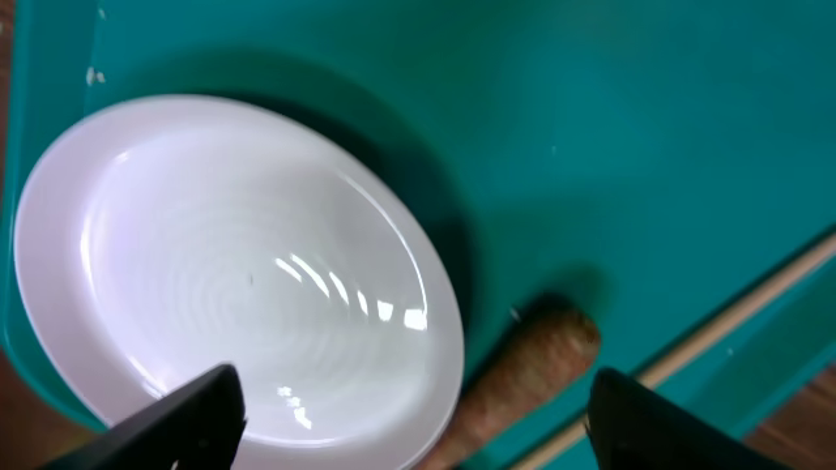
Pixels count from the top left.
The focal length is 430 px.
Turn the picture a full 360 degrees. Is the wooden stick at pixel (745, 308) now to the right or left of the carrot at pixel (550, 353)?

right

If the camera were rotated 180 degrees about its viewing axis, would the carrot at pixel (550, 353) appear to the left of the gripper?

yes

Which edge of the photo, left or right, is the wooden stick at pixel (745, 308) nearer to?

right

